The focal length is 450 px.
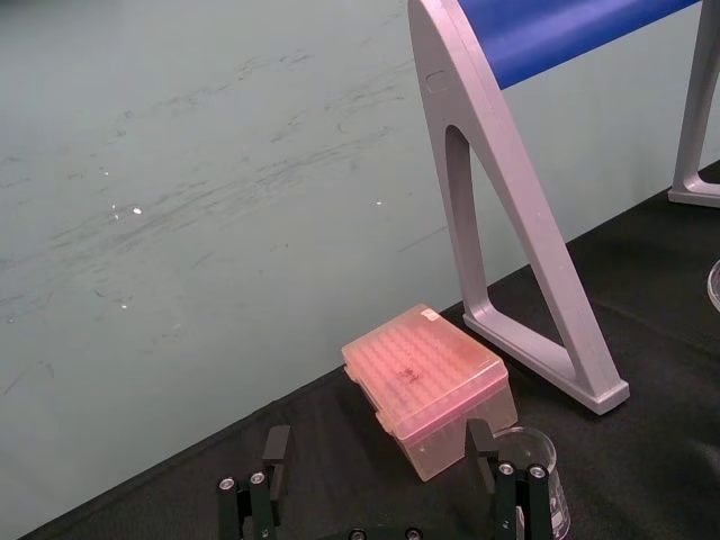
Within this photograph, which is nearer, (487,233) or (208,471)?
(208,471)

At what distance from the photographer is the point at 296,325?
28.51 inches

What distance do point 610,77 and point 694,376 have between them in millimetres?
676

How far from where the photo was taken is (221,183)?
62.6 cm

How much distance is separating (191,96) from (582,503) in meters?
0.606

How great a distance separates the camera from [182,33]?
56.4cm

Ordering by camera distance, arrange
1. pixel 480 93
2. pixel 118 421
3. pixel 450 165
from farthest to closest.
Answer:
1. pixel 118 421
2. pixel 450 165
3. pixel 480 93

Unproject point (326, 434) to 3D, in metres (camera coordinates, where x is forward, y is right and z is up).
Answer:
(0.362, -0.030, -0.134)

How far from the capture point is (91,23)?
1.754 feet

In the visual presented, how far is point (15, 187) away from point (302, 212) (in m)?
0.366

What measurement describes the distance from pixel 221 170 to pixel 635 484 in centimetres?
57.7

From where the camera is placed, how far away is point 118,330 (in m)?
0.643

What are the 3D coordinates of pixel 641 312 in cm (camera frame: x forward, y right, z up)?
(32.2, 20.2, -3.1)

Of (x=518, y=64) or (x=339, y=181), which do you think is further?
(x=339, y=181)

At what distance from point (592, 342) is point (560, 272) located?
0.146 ft

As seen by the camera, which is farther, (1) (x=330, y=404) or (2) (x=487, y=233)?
(2) (x=487, y=233)

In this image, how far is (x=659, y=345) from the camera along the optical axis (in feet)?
0.945

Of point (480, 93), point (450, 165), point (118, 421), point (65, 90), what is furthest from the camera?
point (118, 421)

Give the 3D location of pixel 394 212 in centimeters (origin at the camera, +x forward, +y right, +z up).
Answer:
(71.7, 4.9, 9.3)

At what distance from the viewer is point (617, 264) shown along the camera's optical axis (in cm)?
38.4

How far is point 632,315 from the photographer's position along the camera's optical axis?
1.062ft

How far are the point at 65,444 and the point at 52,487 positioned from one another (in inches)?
3.16

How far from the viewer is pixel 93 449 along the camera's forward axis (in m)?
0.688
